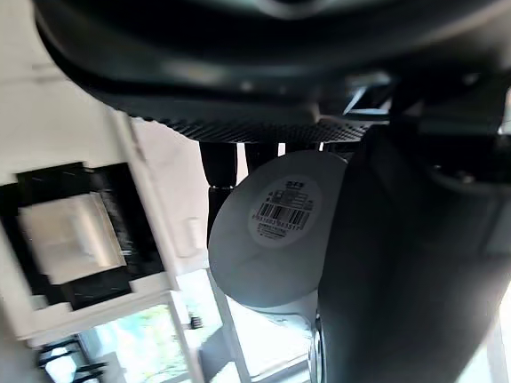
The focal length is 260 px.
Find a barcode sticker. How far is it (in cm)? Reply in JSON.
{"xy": [283, 211], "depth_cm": 9.1}
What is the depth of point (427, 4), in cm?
3.6
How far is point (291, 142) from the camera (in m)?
0.101
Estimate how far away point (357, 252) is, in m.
0.052
